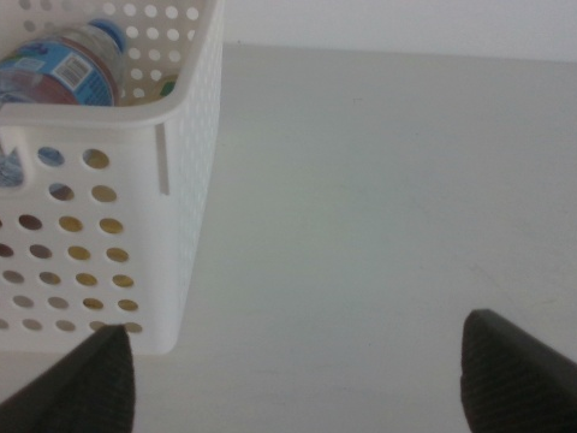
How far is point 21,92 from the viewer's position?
276 millimetres

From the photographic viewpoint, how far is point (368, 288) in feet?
1.046

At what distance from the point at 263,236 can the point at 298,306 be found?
0.208 ft

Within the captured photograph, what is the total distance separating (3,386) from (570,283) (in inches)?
12.43

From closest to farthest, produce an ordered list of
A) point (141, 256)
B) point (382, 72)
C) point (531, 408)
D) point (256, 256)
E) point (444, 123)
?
point (531, 408) → point (141, 256) → point (256, 256) → point (444, 123) → point (382, 72)

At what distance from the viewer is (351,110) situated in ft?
1.627

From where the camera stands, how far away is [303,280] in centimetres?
32.1

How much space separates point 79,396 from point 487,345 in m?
0.074

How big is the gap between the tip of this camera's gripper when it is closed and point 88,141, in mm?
110

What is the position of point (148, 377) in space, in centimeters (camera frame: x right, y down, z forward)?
(-6.8, 7.8, 26.5)

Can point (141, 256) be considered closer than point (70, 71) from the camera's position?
Yes

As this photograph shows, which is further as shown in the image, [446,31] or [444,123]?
[446,31]

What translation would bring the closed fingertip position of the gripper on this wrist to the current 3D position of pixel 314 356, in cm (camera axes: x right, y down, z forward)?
(0.9, 4.3, 16.0)

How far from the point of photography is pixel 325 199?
1.269ft

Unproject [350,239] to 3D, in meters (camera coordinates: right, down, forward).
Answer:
(0.040, 0.015, 0.353)

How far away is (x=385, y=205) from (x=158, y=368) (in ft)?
0.639

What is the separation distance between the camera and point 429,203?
38.8 cm

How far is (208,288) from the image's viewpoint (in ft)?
1.030

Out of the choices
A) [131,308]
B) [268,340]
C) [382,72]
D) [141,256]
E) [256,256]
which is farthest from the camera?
[382,72]

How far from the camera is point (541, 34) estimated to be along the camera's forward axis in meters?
0.593

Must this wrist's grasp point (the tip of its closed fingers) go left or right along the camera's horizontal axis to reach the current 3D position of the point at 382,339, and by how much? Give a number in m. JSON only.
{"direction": "right", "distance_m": 0.046}

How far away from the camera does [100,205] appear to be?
0.204 meters

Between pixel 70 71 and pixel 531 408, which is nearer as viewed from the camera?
pixel 531 408

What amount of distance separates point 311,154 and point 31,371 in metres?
0.253

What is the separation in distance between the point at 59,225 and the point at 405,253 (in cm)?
21.2

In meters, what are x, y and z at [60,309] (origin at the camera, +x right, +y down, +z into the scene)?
(-0.104, 0.043, 0.250)

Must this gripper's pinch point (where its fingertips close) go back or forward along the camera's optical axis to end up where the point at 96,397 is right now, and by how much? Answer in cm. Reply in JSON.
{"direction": "back", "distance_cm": 2.3}
